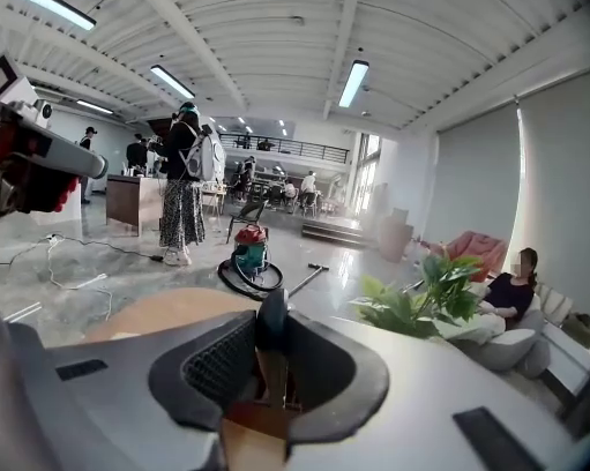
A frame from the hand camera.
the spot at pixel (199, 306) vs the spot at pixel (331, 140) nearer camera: The spot at pixel (199, 306).
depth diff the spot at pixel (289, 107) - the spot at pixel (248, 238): 6 feet.
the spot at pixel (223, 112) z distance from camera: 12 feet.
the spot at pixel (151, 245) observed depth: 5 feet.
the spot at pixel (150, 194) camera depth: 6 feet.
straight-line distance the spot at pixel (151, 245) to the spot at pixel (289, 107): 13 feet.
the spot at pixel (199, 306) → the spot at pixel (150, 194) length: 7 feet.
